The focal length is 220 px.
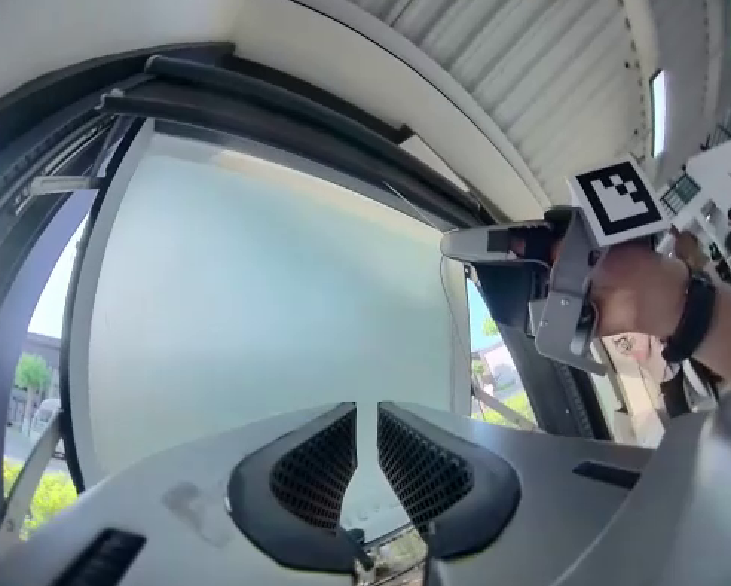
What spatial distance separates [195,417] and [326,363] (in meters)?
0.225

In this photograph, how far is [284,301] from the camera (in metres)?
0.366

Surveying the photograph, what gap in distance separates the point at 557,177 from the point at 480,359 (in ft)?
8.554

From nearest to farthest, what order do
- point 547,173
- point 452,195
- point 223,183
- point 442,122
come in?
point 223,183
point 452,195
point 442,122
point 547,173

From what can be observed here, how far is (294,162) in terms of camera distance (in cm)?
39.8

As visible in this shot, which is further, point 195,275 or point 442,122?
point 442,122

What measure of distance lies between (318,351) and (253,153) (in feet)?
1.279

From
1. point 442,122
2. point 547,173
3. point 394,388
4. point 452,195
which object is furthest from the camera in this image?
point 547,173

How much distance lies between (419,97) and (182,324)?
1321mm

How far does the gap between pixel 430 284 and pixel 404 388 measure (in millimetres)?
281

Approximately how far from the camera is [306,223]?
41.7 centimetres

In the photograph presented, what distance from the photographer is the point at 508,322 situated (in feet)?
0.650

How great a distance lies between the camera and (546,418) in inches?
15.40

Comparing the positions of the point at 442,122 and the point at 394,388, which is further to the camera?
the point at 442,122

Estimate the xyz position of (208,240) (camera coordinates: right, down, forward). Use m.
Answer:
(-0.248, -0.084, 0.309)

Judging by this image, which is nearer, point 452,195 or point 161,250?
point 161,250

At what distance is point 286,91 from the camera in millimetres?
296

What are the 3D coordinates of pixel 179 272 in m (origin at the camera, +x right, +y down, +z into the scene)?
(-0.276, -0.030, 0.276)

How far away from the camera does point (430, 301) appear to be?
58.6 cm

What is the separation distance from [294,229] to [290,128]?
18.5 cm

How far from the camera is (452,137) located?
1.116m

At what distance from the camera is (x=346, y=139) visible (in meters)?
0.378

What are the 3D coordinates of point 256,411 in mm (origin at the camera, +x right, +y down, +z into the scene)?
(-167, 181, 301)
